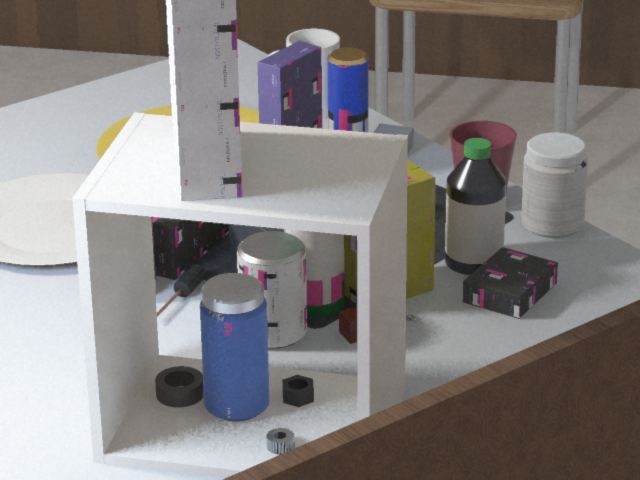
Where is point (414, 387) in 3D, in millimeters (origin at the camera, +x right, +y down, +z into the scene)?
(100, 155, 2100)

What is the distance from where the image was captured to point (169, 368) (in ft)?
6.830

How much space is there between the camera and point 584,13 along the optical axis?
15.632 ft

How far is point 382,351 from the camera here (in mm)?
1927

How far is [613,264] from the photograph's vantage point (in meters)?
2.331

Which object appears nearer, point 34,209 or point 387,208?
point 387,208

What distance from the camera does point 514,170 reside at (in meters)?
4.441

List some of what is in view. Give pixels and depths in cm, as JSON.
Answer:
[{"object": "can", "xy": [348, 90], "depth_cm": 254.4}, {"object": "gear", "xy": [280, 440], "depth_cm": 197.1}]

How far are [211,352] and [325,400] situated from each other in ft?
0.471

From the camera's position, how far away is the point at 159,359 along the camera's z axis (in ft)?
7.002

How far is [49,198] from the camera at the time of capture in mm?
2484

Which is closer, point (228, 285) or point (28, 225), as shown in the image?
point (228, 285)

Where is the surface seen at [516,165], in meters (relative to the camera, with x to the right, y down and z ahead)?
(0.440, -0.167, 4.464)

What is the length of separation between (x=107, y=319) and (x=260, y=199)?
0.220 meters

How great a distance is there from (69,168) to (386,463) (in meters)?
0.997

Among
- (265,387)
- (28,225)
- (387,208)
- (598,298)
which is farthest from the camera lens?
(28,225)

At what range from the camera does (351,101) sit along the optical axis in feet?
8.371

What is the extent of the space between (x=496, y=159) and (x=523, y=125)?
7.438ft
